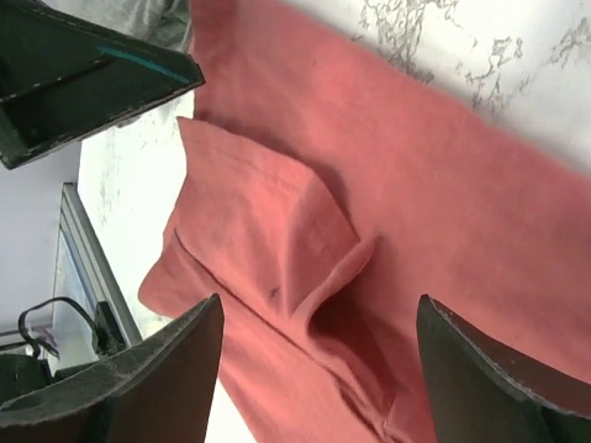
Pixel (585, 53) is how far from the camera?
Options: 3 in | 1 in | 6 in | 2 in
6 in
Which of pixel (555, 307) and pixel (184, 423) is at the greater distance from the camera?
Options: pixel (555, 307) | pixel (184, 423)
pixel (555, 307)
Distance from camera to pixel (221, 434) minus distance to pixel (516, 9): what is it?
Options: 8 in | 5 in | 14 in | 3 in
8 in
